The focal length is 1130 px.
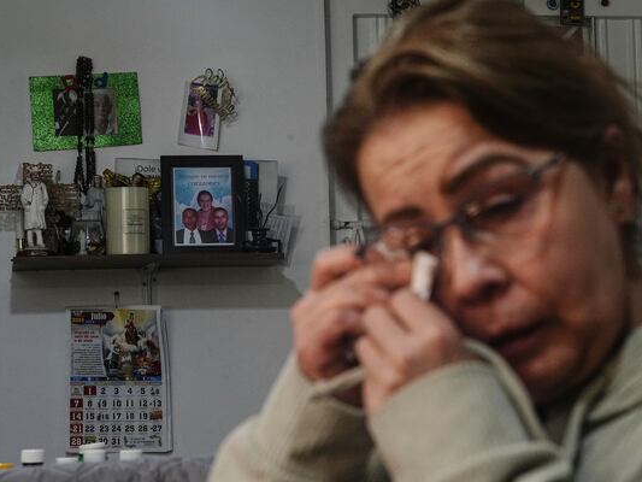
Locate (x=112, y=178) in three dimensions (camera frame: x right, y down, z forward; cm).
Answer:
(-67, -20, 365)

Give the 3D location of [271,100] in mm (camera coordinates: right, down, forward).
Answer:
(-165, -470, 3791)

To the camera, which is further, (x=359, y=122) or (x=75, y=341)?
(x=75, y=341)

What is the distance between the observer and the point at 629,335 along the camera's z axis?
29.8 inches

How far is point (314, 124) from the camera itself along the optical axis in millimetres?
3791

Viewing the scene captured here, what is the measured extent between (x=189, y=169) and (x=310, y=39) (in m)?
0.61

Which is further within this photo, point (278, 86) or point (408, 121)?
point (278, 86)

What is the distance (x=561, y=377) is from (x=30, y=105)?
3.25m

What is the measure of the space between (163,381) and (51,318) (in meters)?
0.42

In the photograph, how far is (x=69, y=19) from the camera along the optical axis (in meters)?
3.76

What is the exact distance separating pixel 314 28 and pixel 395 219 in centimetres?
308

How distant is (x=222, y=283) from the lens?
3743 mm

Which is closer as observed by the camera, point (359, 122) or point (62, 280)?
point (359, 122)

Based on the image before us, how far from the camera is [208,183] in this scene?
3653 millimetres

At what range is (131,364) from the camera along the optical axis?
3.71 metres

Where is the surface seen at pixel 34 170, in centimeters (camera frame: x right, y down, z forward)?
(-93, -23, 369)

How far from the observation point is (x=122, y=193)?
3.57m

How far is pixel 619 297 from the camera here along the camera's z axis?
761mm

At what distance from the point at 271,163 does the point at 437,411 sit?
3.13 meters

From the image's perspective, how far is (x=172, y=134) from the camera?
148 inches

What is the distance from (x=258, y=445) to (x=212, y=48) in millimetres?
3022
